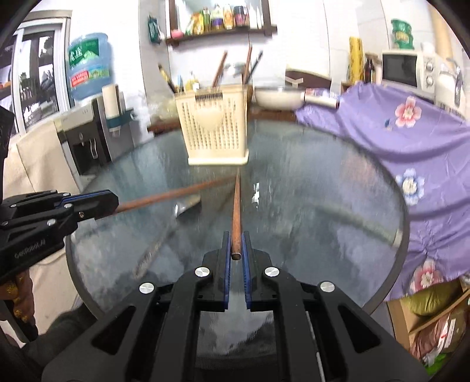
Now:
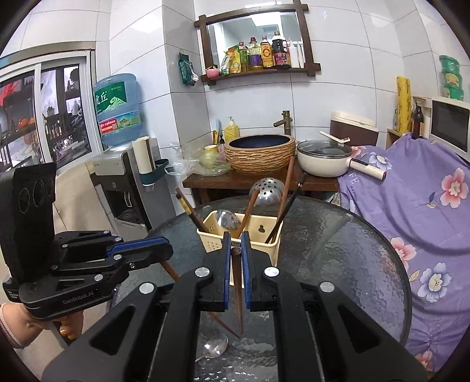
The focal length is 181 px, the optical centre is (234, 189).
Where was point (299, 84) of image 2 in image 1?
[257, 43]
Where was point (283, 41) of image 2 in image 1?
[244, 7]
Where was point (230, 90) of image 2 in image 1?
[193, 49]
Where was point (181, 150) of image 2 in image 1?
[146, 98]
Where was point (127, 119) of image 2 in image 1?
[98, 71]
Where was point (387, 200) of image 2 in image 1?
[343, 124]
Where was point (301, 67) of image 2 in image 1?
[259, 28]
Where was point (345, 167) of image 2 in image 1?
[300, 101]
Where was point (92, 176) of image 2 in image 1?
[60, 133]
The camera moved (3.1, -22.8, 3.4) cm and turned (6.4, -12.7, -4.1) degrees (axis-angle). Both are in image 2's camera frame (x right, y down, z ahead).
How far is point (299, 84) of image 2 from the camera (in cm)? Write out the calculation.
In image 1: (257, 43)
Lens distortion: too large to triangulate
Depth by eye ≈ 95.6 cm
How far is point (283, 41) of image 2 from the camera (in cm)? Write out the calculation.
In image 1: (244, 7)
Lens distortion: too large to triangulate
Depth by eye ≈ 76.5 cm
